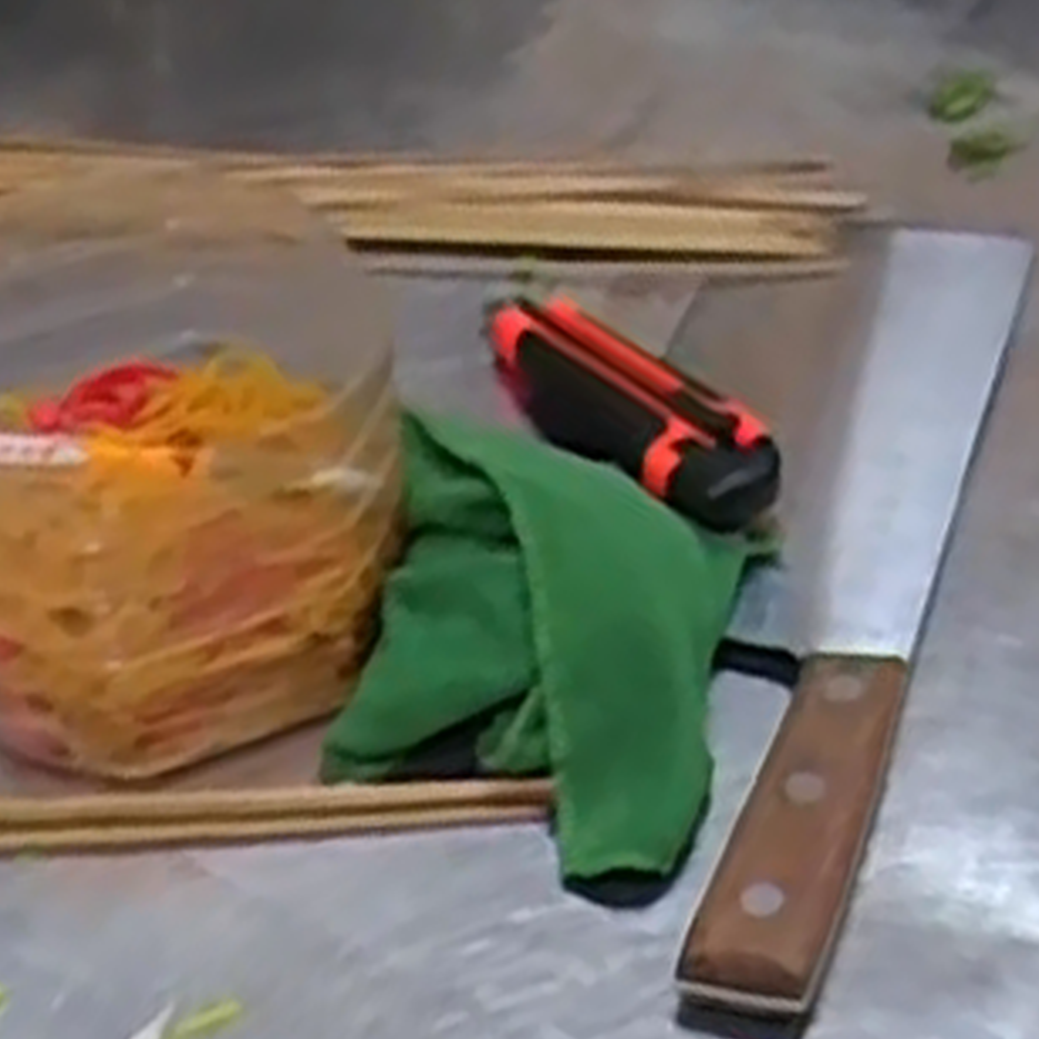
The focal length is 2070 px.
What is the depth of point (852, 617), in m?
0.600
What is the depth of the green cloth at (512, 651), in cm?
56.0
